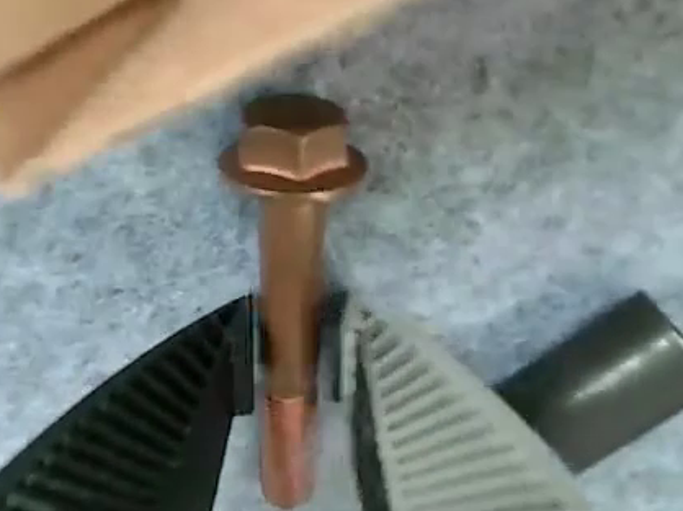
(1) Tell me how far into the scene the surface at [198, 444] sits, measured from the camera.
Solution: It's about 10 cm away.
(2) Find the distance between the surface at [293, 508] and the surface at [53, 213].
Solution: The distance is about 7 cm.
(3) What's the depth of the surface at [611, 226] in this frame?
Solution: Roughly 12 cm from the viewpoint.
